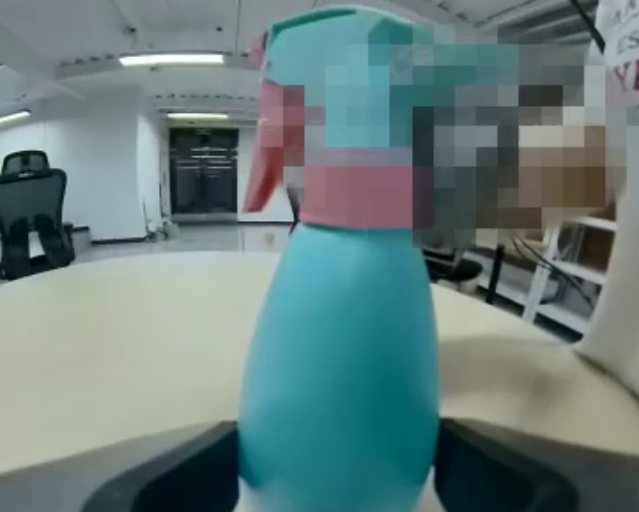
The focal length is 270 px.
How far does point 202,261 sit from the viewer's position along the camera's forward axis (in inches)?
22.16

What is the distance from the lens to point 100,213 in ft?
14.206

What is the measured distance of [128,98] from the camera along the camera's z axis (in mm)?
3991

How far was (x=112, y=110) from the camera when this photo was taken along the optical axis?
3.927 m

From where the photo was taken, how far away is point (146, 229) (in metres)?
4.865

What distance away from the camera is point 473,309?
1.235 feet
